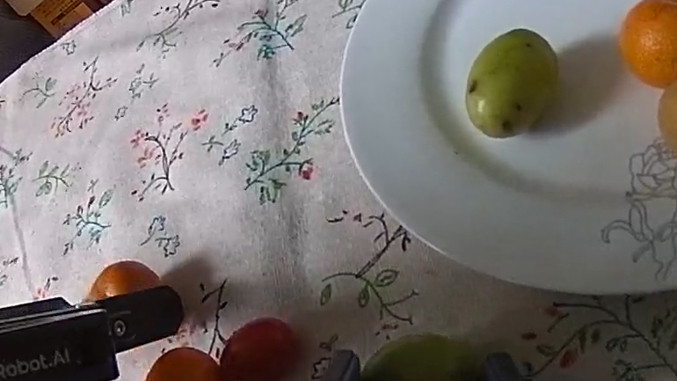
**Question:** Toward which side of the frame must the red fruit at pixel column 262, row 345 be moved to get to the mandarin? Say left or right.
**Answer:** Right

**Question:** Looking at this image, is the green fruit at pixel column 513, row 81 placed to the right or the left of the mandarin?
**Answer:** Left

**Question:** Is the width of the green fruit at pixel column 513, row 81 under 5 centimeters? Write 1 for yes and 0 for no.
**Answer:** 1

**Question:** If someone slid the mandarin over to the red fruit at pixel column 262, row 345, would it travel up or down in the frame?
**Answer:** Down

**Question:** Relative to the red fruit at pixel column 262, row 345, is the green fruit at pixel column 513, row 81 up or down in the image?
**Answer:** Up

